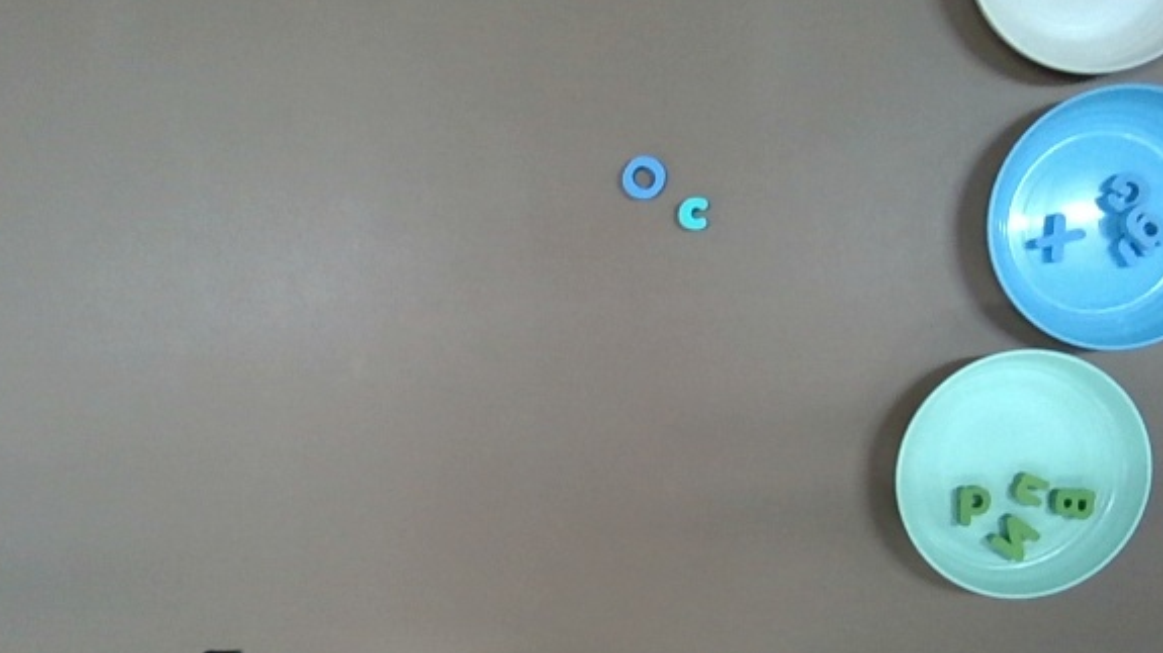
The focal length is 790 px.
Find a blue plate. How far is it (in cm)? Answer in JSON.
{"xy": [1079, 195], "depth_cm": 60.5}
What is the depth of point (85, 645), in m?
0.68
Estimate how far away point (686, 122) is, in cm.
61.6
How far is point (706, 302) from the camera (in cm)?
63.0
